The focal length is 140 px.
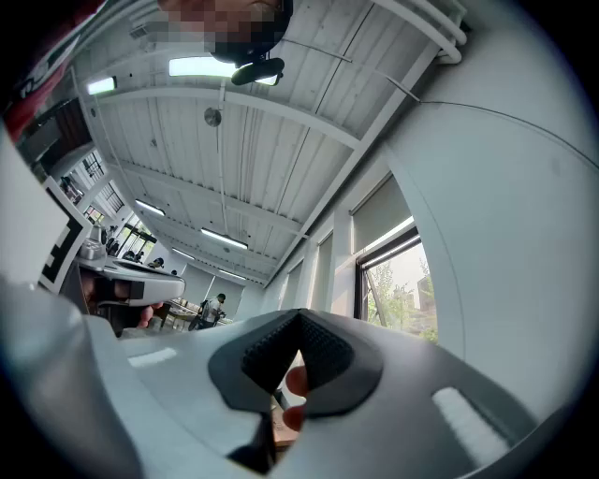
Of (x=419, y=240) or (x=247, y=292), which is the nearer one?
(x=419, y=240)

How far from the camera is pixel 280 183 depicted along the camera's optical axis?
193.7 cm

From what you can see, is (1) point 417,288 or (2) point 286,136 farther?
(2) point 286,136

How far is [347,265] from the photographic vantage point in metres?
1.26

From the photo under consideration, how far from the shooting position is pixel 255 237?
321.0 centimetres

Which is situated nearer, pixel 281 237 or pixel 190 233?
pixel 281 237

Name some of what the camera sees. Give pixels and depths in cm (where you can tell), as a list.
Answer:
- clear pane (402, 285)
- screen (383, 216): 112.6 cm

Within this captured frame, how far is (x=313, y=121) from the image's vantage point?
1044mm

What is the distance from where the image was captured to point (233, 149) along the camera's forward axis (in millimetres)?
1577

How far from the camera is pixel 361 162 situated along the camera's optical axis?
1.37 m

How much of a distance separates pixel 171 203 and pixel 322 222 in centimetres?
356.7

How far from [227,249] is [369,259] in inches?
130.11

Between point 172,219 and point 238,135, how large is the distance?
3545 mm

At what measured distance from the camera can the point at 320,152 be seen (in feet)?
4.83

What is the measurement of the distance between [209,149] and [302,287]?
2392 mm

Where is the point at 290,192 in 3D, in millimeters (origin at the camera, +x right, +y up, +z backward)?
(-128, 704, -2033)

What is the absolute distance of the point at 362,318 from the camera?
101.4 cm

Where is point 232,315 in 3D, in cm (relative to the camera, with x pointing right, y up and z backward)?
(-245.0, -280.4, -456.1)
